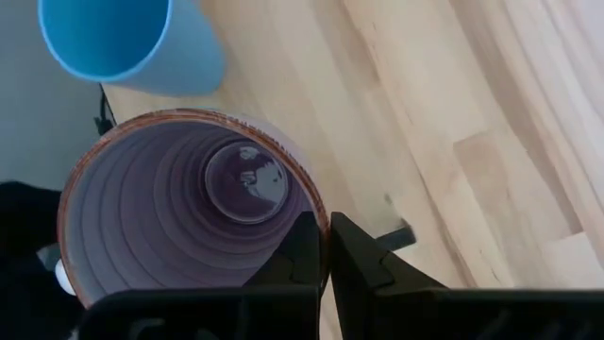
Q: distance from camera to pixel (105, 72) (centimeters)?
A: 18 centimeters.
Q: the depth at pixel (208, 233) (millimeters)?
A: 150 millimeters.
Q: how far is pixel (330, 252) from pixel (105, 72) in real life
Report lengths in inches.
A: 7 inches.
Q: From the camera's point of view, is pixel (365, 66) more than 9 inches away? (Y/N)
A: Y.
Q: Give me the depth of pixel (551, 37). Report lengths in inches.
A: 14 inches.
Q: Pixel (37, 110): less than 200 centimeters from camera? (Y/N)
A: Y.
